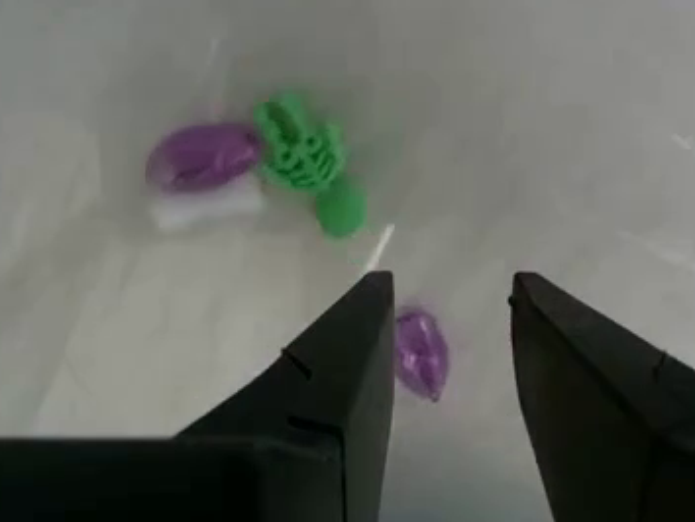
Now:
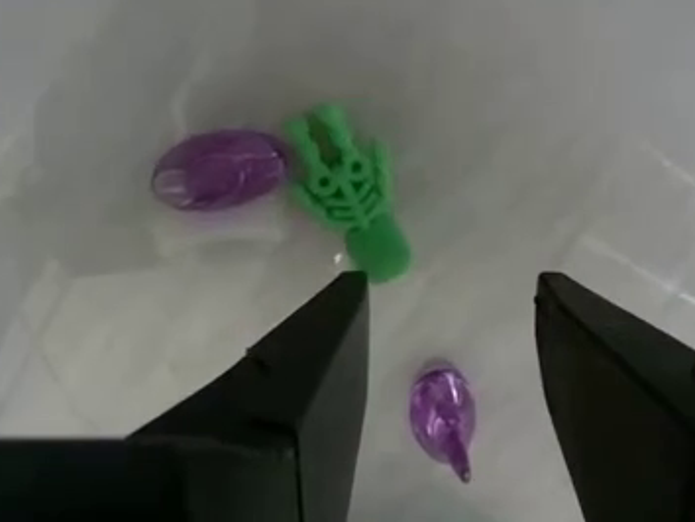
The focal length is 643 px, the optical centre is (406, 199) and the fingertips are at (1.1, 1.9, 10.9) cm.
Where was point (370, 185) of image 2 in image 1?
[324, 154]
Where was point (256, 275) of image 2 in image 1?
[242, 242]
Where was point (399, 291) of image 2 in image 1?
[367, 247]
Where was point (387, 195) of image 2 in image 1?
[340, 160]
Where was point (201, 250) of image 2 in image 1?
[193, 224]
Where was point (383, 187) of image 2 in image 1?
[336, 154]
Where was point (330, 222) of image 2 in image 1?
[296, 190]
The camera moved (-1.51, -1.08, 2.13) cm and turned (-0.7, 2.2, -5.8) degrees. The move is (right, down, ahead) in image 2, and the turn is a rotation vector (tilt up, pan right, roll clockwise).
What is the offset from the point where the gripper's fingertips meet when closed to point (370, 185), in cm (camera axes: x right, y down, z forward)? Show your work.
Match in image 1: (324, 154)
Lens distortion: small
Without the rotation = (324, 154) rotated by (0.7, -2.2, 5.8) degrees = (304, 136)
Shift in x = 304 - 370 = -66 px
Pixels from centre = 304 - 406 = -102 px
Depth = (focal length * move right - pixels from centre * move ahead) / shift = (643 * (-1.51) - (-102) * 2.13) / (-66) = (-970.93 - (-217.26)) / (-66) = -753.67 / (-66) = 11.4 cm
Right of the camera = (x - centre x) * depth / focal length = (370 - 406) * 11.4 / 643 = -0.6 cm
Down from the camera = (y - centre y) * depth / focal length = (185 - 199) * 11.4 / 643 = -0.2 cm
Offset = (right, down, depth) - fingertips = (-0.6, -0.2, 11.4) - (1.1, 1.9, 10.9) = (-1.7, -2.1, 0.5) cm
Between the fingers? maybe
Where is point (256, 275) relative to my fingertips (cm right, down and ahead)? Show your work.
Match in image 1: (242, 242)
Lens distortion: small
Without the rotation = (242, 242) rotated by (0.7, -2.2, 5.8) degrees = (212, 216)
Shift in y = 216 - 275 = -59 px
Pixels from centre = 216 - 199 = 17 px
Depth = (focal length * move down - pixels from centre * move ahead) / shift = (643 * (-1.08) - 17 * 2.13) / (-59) = (-694.44 - 36.21) / (-59) = -730.65 / (-59) = 12.4 cm
Right of the camera = (x - centre x) * depth / focal length = (256 - 406) * 12.4 / 643 = -2.9 cm
Down from the camera = (y - centre y) * depth / focal length = (275 - 199) * 12.4 / 643 = 1.5 cm
Offset = (right, down, depth) - fingertips = (-2.9, 1.5, 12.4) - (1.1, 1.9, 10.9) = (-4.0, -0.4, 1.5) cm
Between the fingers? no
